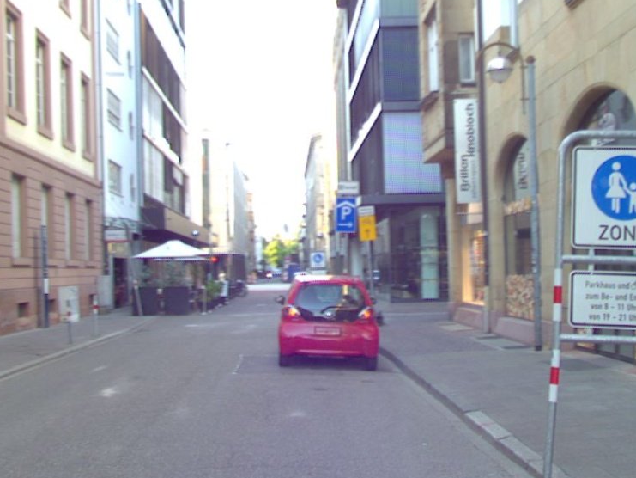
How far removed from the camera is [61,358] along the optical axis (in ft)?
55.0

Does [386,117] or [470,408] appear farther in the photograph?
[386,117]

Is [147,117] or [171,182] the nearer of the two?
[147,117]

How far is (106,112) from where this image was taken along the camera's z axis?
34524 millimetres

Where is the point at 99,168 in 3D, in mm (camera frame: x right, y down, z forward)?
(-8469, -2651, 32955)

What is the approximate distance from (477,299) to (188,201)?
42773 millimetres

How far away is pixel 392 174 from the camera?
34044 mm

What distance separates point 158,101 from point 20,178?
25.8 metres

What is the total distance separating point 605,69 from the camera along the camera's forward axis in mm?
11331

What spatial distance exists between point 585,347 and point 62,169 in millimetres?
18915

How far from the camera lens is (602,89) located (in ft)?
38.3

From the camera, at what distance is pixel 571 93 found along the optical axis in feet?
41.6

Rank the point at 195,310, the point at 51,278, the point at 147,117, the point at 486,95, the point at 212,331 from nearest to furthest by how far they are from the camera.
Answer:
the point at 486,95 → the point at 212,331 → the point at 51,278 → the point at 195,310 → the point at 147,117

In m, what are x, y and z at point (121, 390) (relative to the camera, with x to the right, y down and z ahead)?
(-2.59, 1.94, 11.10)

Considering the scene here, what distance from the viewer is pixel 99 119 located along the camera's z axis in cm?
3296

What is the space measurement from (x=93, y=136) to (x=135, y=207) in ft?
29.5

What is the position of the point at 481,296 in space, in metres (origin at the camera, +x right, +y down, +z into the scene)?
(3.80, 1.31, 20.25)

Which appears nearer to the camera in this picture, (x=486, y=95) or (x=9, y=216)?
(x=486, y=95)

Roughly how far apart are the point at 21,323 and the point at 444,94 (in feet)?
40.3

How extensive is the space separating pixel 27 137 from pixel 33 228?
2.46 m

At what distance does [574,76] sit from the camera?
1239 centimetres

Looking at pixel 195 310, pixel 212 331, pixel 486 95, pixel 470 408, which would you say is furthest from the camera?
pixel 195 310

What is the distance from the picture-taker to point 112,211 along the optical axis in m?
35.1
